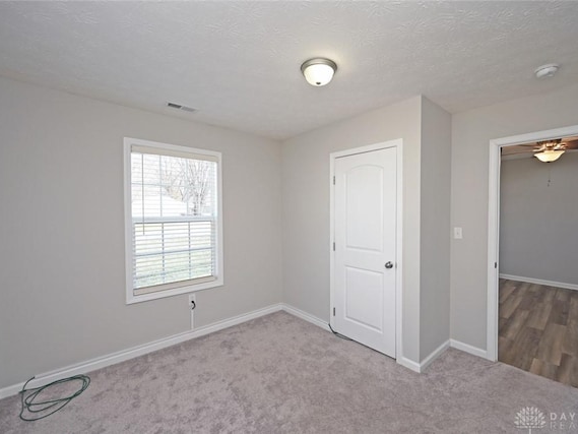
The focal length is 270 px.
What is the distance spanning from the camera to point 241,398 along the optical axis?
209 centimetres

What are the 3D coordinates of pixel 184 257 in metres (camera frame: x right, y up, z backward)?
(-1.18, -0.46, -3.13)

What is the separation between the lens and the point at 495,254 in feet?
8.07

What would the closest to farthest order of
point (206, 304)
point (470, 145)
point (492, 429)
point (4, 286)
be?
point (492, 429)
point (4, 286)
point (470, 145)
point (206, 304)

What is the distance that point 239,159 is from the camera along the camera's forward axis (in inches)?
137

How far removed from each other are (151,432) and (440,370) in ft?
7.64

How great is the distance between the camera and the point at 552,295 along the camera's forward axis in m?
4.14

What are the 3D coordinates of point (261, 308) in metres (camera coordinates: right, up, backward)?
(-0.37, -1.26, -3.73)

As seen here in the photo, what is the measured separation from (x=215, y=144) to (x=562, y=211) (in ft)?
19.3

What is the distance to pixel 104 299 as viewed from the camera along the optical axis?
2606 millimetres

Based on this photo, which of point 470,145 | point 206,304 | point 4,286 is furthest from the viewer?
point 206,304

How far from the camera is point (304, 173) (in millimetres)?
3533

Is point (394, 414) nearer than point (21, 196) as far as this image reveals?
Yes

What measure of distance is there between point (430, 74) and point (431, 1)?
0.77 metres

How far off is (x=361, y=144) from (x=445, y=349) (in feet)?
7.50

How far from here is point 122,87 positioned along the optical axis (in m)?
2.29

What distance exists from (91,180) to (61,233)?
52cm

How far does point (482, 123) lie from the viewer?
2.54m

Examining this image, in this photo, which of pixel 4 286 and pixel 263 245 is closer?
pixel 4 286

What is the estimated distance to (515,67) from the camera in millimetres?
1809

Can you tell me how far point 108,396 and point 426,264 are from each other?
9.35 ft

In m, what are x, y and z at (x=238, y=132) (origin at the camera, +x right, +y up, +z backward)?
(-0.64, 1.08, -3.46)

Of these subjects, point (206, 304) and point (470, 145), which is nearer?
point (470, 145)
